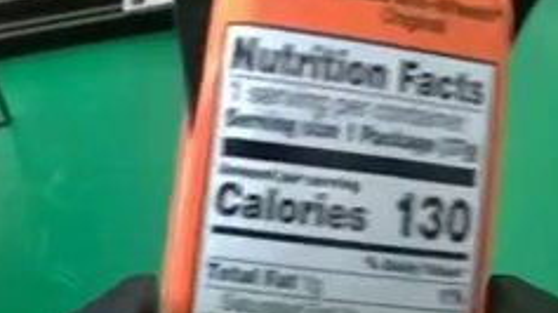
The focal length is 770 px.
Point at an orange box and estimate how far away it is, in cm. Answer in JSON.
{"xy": [337, 154], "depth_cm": 9.1}
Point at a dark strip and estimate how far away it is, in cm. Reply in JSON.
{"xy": [260, 151], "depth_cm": 9.0}
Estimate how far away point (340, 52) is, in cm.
9.2
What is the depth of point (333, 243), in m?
0.09
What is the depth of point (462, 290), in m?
0.09
